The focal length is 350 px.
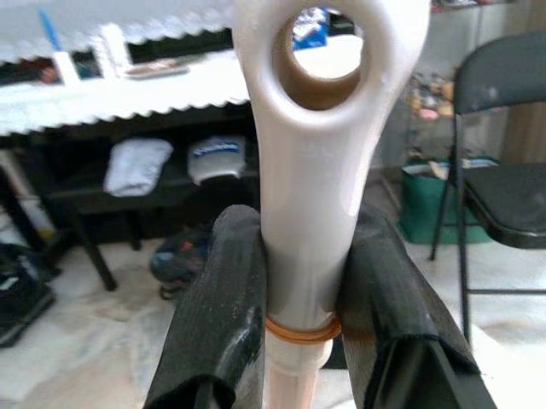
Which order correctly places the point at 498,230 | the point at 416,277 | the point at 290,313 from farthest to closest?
the point at 498,230, the point at 290,313, the point at 416,277

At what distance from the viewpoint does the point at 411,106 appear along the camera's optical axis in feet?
4.027

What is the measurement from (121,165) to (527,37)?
1.123 m

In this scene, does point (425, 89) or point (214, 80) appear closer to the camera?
point (214, 80)

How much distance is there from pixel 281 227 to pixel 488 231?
84.0 centimetres

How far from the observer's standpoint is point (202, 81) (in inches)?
36.75

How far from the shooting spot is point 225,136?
42.34 inches

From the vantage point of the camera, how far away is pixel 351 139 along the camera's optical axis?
60mm

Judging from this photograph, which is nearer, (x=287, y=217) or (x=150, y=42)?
(x=287, y=217)

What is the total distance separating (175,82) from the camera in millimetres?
939

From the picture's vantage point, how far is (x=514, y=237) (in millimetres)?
723

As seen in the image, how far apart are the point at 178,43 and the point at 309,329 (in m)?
1.230

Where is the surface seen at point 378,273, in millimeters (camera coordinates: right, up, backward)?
(20, -13, -66)

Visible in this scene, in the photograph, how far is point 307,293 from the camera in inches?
3.18

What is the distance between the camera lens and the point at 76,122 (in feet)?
3.273

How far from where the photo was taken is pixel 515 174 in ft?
2.900

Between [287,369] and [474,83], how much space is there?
971 mm

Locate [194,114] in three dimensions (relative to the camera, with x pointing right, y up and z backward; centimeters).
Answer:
(-22.6, 24.9, -97.8)

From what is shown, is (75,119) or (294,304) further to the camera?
(75,119)

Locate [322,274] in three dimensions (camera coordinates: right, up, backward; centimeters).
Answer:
(1.1, -1.6, -7.8)

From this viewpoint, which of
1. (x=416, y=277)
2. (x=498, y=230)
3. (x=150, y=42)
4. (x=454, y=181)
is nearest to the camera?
(x=416, y=277)

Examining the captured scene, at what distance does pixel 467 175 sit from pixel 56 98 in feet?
3.759

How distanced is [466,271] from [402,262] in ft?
3.007
